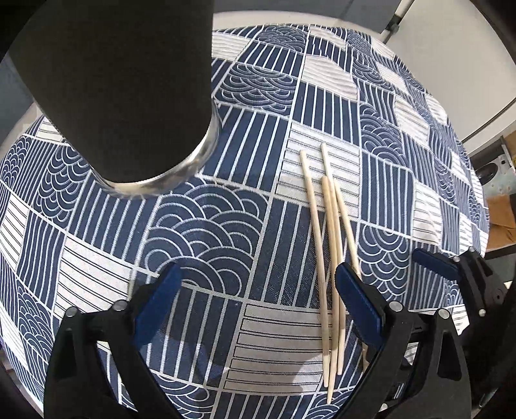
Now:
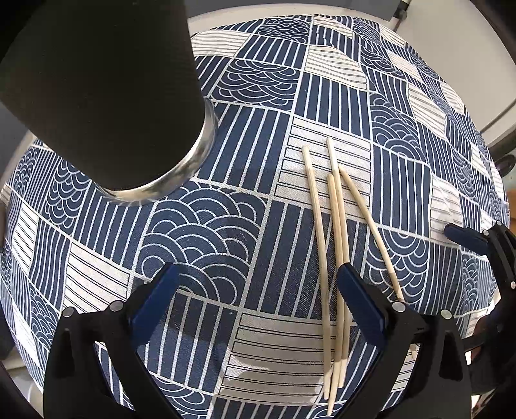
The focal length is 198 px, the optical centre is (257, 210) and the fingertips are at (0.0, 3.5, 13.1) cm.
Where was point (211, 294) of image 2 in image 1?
[216, 287]
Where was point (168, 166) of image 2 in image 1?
[176, 161]
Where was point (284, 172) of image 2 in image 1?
[283, 172]
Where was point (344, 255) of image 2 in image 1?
[337, 249]
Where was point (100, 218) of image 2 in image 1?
[99, 211]
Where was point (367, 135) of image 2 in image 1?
[357, 142]
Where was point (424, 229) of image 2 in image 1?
[406, 228]
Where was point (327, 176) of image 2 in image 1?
[321, 177]
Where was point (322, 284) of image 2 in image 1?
[318, 275]
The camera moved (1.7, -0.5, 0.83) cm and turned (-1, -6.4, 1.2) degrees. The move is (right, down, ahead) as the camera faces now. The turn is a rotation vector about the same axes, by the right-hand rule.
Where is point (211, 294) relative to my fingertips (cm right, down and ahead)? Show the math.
In image 1: (216, 287)
Lens distortion: too large to triangulate
Depth ≈ 11.2 cm
Right of the camera ≈ -2.8 cm
Down from the camera ≈ 5.2 cm
Offset = (right, down, depth) − fingertips = (-2.8, 5.2, 11.2) − (0.0, 3.5, 13.1) = (-2.8, 1.7, -1.9) cm
Between the fingers? maybe
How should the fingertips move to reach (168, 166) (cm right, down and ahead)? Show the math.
In image 1: (176, 161)
Lens distortion: small
Without the rotation = (176, 161) rotated by (1, 6.4, -1.2) degrees = (200, 161)
Disparity in x = 200 − 168 = 32 px
Pixels from centre = 200 − 257 = -57 px
Depth = (focal length × move right − pixels from centre × move ahead) / disparity = (198 × 1.7 − (-57) × 0.83) / 32 = (336.6 − (-47.31)) / 32 = 383.91 / 32 = 12.0 cm
Right of the camera ≈ -5.9 cm
Down from the camera ≈ -2.9 cm
Offset = (right, down, depth) − fingertips = (-5.9, -2.9, 12.0) − (0.0, 3.5, 13.1) = (-5.9, -6.4, -1.1) cm
Between the fingers? no
